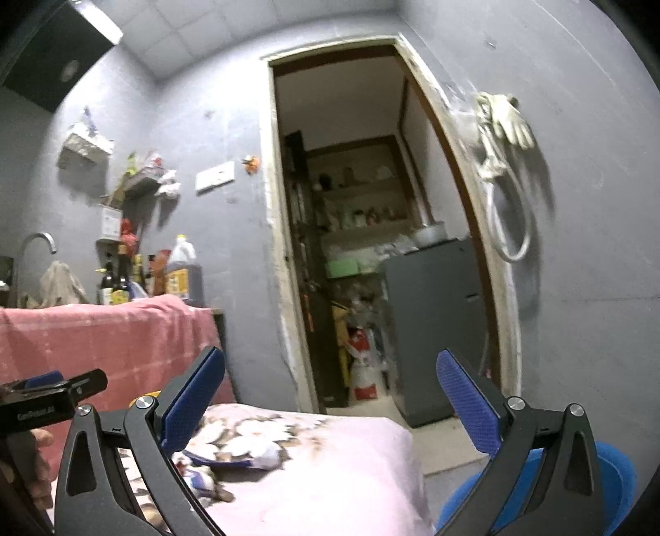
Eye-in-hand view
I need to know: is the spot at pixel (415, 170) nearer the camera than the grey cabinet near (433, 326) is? no
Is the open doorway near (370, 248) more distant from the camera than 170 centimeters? yes
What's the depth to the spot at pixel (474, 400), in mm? roughly 70 millimeters
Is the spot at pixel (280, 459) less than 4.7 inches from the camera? no
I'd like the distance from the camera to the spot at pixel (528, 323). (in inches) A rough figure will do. roughly 25 inches
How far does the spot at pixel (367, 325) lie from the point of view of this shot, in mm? roughly 1667 millimeters
